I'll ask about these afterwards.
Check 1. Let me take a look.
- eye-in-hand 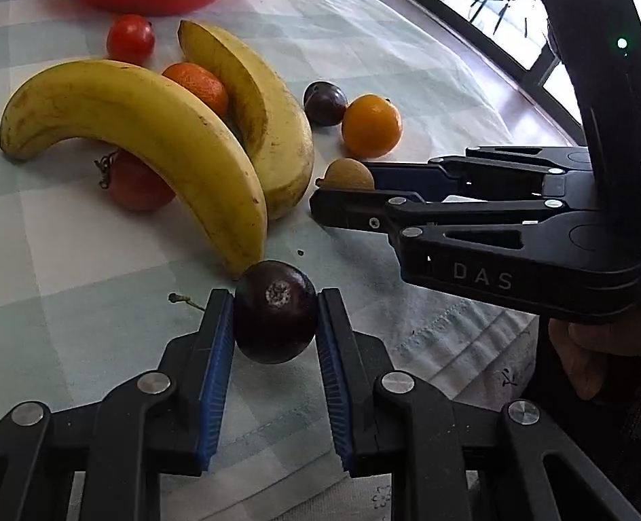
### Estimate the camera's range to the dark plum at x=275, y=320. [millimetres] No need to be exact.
110 mm

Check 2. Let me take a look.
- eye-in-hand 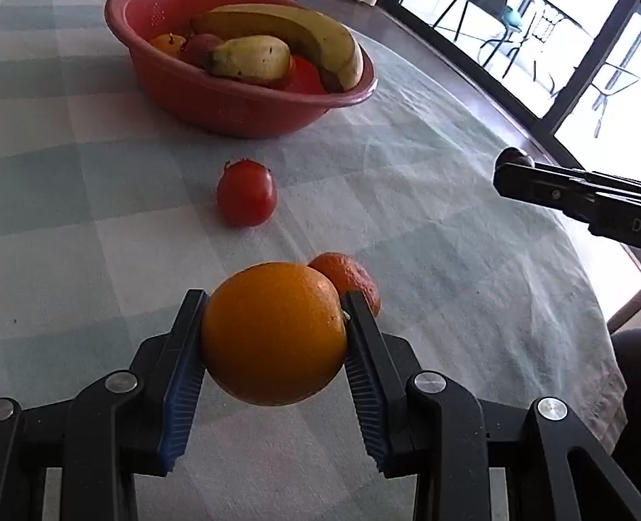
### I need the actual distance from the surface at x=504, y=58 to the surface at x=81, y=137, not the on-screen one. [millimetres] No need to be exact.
3041 mm

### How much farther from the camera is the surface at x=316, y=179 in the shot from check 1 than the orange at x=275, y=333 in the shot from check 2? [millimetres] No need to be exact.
129 mm

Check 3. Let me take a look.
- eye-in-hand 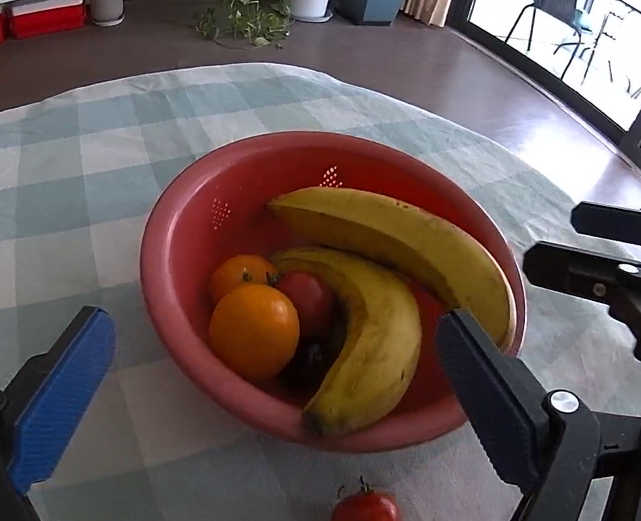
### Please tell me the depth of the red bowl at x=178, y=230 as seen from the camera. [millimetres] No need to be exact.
198 mm

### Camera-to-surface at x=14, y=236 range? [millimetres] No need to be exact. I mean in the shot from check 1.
137 mm

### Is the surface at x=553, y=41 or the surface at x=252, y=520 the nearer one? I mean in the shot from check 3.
the surface at x=252, y=520

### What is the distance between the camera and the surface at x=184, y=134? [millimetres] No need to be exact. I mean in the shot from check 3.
325 mm

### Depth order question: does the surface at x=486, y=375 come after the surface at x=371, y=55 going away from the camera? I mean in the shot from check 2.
no

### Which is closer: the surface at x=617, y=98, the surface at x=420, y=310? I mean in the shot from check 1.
the surface at x=617, y=98

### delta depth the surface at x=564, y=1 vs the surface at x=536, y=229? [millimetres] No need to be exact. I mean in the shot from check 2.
2212 mm

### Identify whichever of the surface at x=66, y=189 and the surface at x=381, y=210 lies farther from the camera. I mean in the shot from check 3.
the surface at x=66, y=189

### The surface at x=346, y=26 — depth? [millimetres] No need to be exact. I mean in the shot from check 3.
1926 mm

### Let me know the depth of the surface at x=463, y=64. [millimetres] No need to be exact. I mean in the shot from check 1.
413 mm

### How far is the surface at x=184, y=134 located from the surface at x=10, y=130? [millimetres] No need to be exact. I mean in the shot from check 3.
164 mm

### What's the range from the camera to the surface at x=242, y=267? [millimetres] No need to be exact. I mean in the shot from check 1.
159 mm

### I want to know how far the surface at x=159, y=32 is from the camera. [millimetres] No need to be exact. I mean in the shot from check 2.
278 mm

